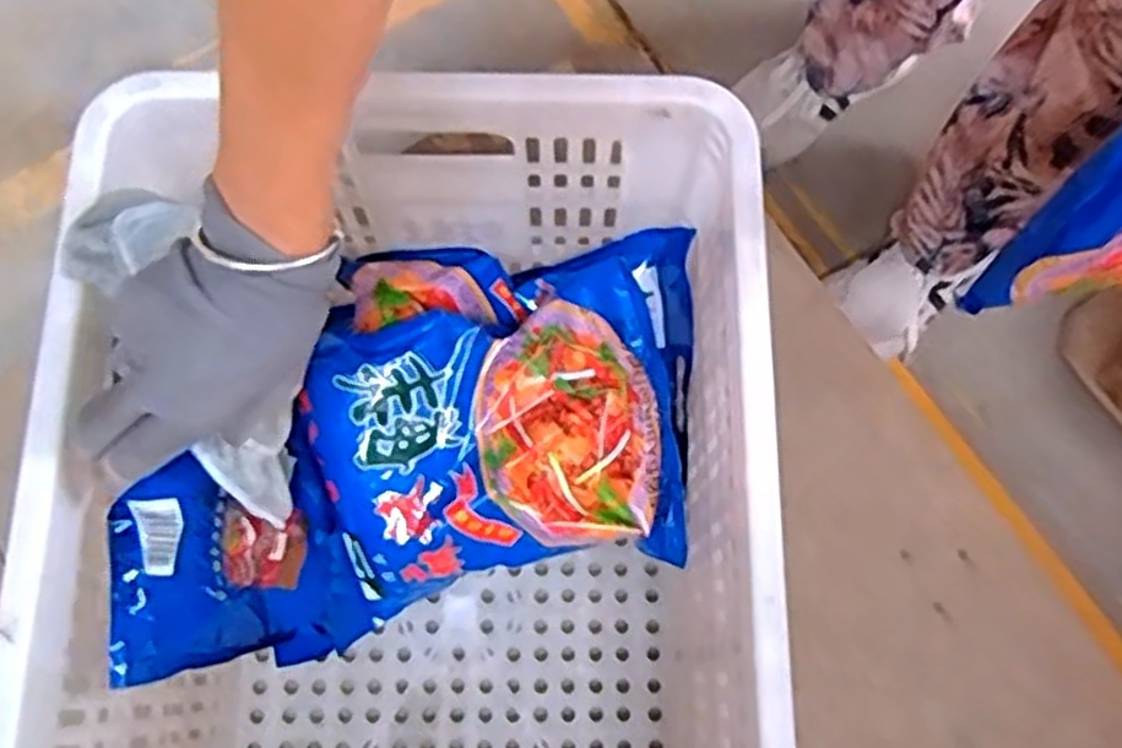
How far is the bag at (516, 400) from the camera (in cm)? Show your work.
Edge pixels: (295, 424), (685, 424)
Physical size ≈ 26.3 cm
Size in the image = 685 - 295 = 390 px
Focal length ≈ 930 px
Distance from the camera = focal length · physical size / size in the image = 930 · 26.3 / 390 = 62.7 cm
